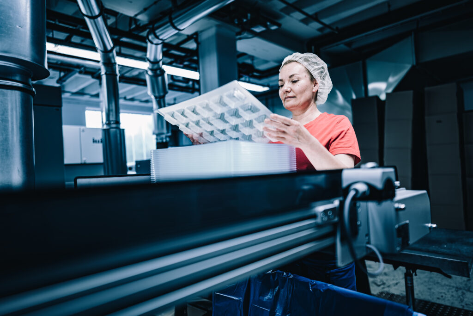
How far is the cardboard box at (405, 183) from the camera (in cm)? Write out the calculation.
Endpoints: (406, 176), (406, 188)
Real size: about 15.1 cm
Size in pixels = 188 - 176 = 12 px
Focal length: about 280 px
Depth = focal length * real size / size in pixels = 280 * 15.1 / 12 = 352.3 cm
